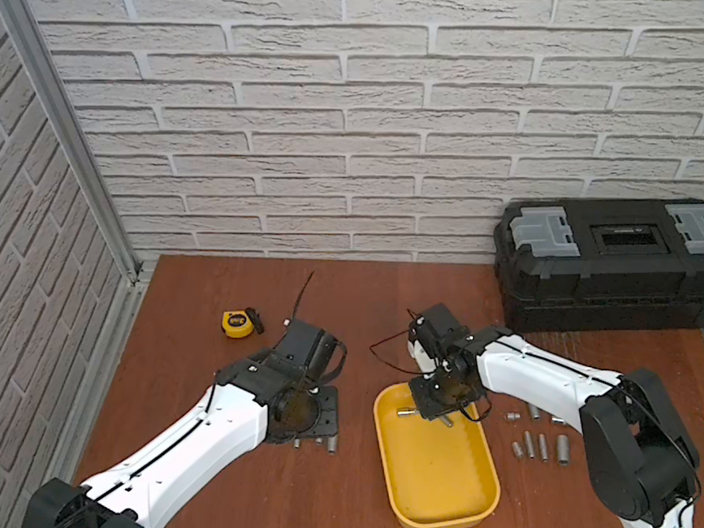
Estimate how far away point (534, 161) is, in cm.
107.8
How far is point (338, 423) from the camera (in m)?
0.776
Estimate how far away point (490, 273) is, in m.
1.223
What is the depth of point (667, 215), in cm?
108.1
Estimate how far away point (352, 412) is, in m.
1.019
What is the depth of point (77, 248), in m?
1.068
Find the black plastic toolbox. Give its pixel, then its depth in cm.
(561, 264), 100.7 cm
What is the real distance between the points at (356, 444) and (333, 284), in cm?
37.8
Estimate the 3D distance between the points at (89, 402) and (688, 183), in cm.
119.4
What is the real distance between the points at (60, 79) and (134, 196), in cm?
24.6
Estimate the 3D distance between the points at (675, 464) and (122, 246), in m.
1.068
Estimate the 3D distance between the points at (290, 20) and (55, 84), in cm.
39.3
